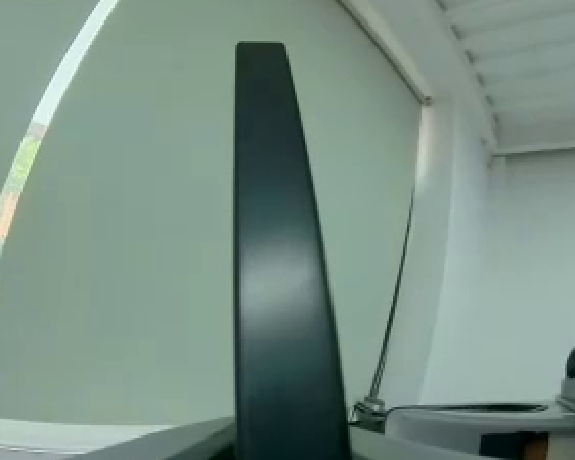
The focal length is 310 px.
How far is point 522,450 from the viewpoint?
10.3cm

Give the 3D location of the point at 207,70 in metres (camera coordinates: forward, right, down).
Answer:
(0.881, -0.232, -0.489)

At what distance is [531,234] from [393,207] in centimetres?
150.2

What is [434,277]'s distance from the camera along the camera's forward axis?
5.306 ft

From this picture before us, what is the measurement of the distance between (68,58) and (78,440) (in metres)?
0.98

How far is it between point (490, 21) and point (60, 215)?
2.36 m

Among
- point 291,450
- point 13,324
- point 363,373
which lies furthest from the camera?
point 363,373

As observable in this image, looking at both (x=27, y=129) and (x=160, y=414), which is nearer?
(x=27, y=129)

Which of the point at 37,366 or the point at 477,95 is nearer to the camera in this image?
the point at 37,366

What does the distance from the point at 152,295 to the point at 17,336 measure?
1.111ft

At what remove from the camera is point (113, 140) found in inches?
27.08

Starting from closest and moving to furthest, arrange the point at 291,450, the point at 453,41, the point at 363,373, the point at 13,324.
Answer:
the point at 291,450
the point at 13,324
the point at 363,373
the point at 453,41

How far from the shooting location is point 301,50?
3.855 feet

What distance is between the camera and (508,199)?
2.38 metres

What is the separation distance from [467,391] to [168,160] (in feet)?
8.11

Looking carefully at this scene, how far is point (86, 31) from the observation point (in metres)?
0.64

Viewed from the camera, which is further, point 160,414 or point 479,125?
point 479,125

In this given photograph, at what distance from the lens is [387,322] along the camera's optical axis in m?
1.57

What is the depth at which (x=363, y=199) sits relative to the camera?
1.42m

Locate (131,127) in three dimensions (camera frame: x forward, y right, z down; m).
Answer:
(0.720, -0.387, -0.269)

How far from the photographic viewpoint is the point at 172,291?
775 mm

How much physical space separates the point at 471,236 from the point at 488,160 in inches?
37.05

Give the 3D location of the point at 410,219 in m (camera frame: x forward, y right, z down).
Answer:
(1.764, 0.711, -0.068)
